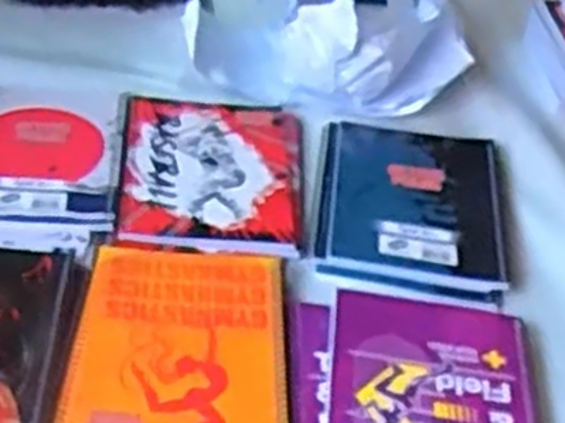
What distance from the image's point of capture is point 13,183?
838mm

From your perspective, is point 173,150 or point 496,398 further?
point 173,150

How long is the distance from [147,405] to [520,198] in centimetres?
44.4

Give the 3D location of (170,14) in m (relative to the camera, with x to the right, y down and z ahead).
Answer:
(-0.126, -0.221, 1.109)

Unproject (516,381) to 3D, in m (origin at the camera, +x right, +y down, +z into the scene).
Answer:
(0.169, 0.124, 0.761)

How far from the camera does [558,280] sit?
0.916 m

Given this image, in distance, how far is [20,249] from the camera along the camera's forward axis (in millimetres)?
789

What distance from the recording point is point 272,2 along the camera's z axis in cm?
104.2

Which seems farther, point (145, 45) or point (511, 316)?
point (145, 45)

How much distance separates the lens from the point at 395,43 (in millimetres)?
977

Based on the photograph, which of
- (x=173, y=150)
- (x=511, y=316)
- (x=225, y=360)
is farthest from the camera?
(x=173, y=150)

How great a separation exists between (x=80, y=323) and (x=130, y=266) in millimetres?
76

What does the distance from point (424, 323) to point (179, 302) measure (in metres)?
0.190

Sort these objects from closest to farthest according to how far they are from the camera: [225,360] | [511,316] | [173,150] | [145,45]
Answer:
1. [225,360]
2. [511,316]
3. [173,150]
4. [145,45]

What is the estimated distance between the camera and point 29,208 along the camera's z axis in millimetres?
825

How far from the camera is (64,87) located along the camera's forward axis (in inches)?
38.01

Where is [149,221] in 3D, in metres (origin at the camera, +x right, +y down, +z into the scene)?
(-0.112, 0.008, 0.834)

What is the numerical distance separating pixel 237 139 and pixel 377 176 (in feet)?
0.436

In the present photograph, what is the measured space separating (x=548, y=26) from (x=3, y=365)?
0.700 metres

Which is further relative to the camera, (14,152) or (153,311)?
(14,152)

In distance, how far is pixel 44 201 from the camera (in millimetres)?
832

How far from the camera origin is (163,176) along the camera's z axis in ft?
2.869

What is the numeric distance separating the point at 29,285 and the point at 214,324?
0.147 meters
